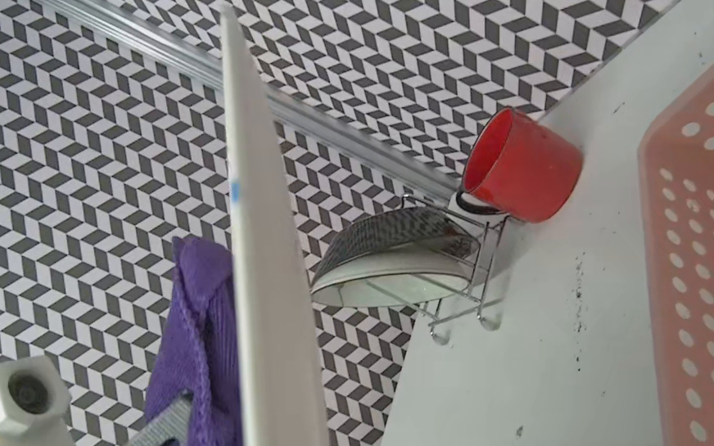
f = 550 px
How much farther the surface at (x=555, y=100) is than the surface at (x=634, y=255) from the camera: 0.273 meters.
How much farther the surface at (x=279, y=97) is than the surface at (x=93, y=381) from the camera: 0.184 meters.
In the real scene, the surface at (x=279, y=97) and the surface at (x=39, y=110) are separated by 0.356 meters, point to point.
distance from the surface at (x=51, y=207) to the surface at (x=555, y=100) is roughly 0.669 meters
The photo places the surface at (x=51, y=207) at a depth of 0.730 meters.
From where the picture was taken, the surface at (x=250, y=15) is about 0.751 meters away.
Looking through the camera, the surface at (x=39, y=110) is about 0.762 meters away.
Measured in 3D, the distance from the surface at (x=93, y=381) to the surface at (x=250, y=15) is 0.506 meters.
